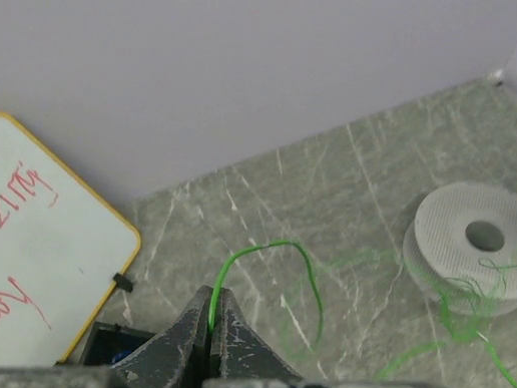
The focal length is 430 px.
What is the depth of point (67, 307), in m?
0.612
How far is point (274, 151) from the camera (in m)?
0.815
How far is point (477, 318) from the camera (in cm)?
62.9
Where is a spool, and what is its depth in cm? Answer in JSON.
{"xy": [478, 231], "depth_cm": 64.6}
